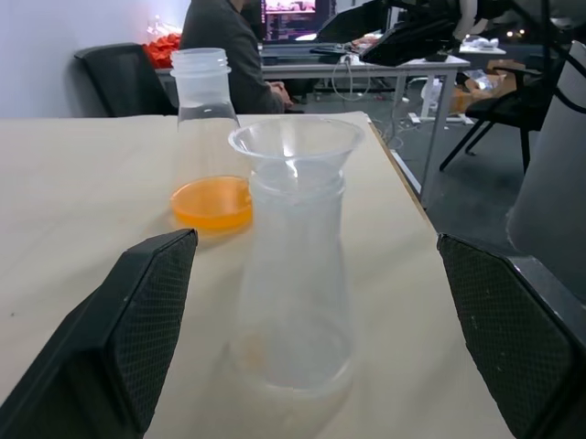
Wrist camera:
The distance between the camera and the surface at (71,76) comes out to 89 cm.
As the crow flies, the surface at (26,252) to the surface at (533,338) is 36 cm.
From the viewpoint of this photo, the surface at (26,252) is 30 cm away.
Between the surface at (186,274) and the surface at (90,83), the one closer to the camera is the surface at (186,274).
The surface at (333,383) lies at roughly 19 cm from the camera.
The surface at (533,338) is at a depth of 6 cm.
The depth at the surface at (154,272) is 7 cm.
